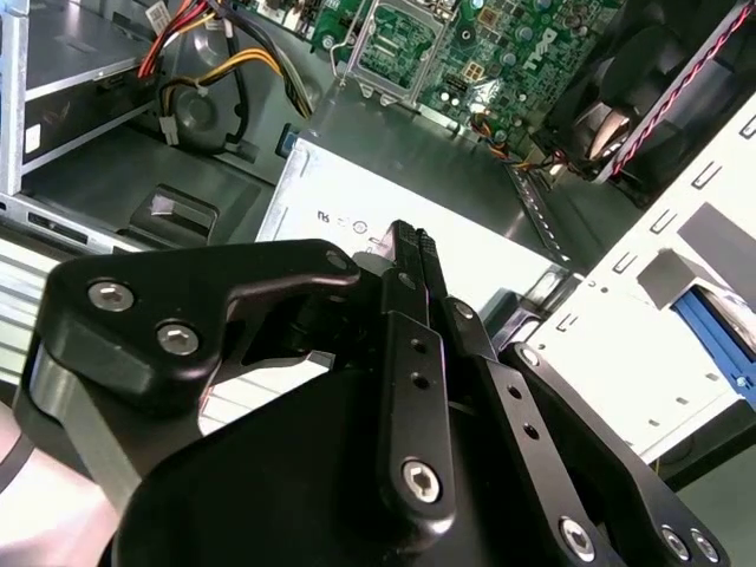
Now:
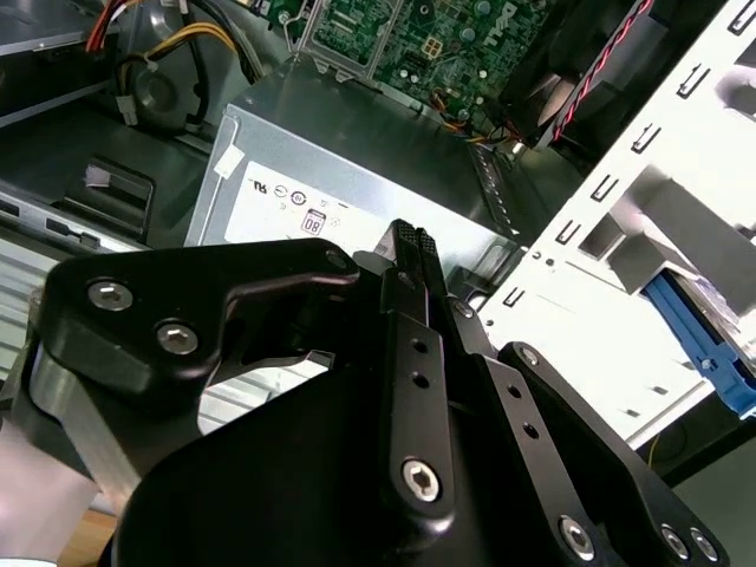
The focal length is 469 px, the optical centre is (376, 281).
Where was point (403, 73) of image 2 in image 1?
[444, 96]
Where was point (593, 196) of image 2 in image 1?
[652, 229]
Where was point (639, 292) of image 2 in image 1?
[669, 307]
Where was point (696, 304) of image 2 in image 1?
[727, 321]
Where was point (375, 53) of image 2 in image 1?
[418, 77]
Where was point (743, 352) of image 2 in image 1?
out of view
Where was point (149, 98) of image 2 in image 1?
[190, 118]
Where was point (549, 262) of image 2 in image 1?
[604, 290]
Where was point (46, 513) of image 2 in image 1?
[84, 524]
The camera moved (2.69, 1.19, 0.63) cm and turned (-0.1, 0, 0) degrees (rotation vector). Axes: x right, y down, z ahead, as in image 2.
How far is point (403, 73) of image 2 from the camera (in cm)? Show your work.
In image 1: (444, 96)
Lens distortion: small
Without the rotation = (444, 96) rotated by (0.1, 0, 0) degrees = (444, 95)
Shift in x = 444 − 403 = 41 px
Pixels from centre = 444 − 376 = 68 px
Depth = (focal length × move right − pixels from centre × move ahead) / shift = (469 × 2.69 − 68 × 0.63) / 41 = (1261.61 − 42.84) / 41 = 1218.77 / 41 = 29.7 cm
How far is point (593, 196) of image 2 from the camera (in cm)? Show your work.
In image 1: (652, 229)
Lens distortion: small
Without the rotation = (652, 229) rotated by (0.1, 0, 0) degrees = (652, 228)
Shift in x = 652 − 593 = 59 px
Pixels from centre = 652 − 376 = 276 px
Depth = (focal length × move right − pixels from centre × move ahead) / shift = (469 × 2.69 − 276 × 0.63) / 59 = (1261.61 − 173.88) / 59 = 1087.73 / 59 = 18.4 cm
